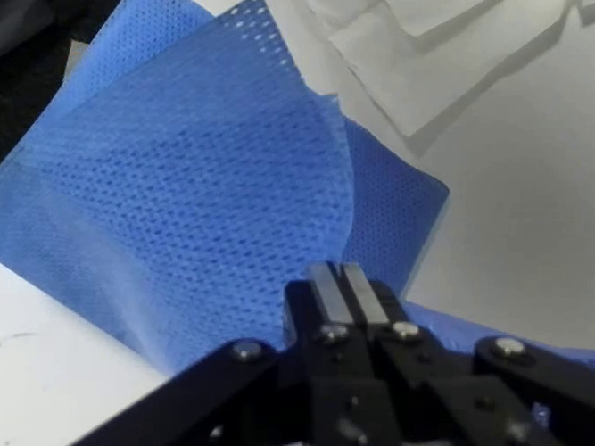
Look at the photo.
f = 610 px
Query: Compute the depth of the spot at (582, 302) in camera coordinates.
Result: 46.6 cm
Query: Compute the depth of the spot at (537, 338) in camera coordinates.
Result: 45.1 cm
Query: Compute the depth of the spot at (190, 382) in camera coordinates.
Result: 10.7 cm
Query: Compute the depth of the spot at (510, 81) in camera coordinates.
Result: 44.6 cm
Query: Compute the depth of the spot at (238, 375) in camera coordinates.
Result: 11.0 cm
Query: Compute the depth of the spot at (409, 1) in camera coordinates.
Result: 41.0 cm
